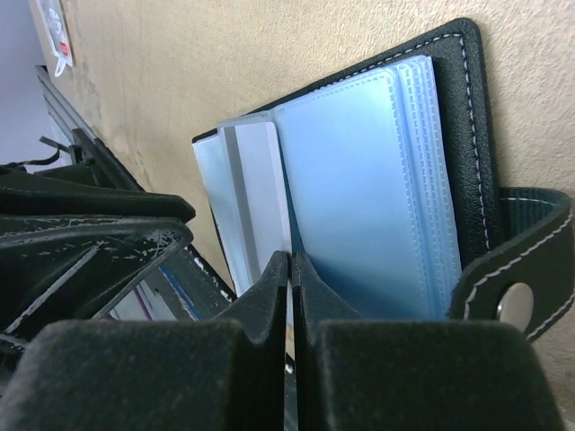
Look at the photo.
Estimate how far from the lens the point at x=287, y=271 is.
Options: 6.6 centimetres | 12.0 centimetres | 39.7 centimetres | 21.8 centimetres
12.0 centimetres
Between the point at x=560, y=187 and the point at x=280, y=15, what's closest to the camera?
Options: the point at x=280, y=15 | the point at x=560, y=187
the point at x=560, y=187
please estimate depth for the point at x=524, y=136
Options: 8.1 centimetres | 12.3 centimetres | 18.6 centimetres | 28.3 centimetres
8.1 centimetres
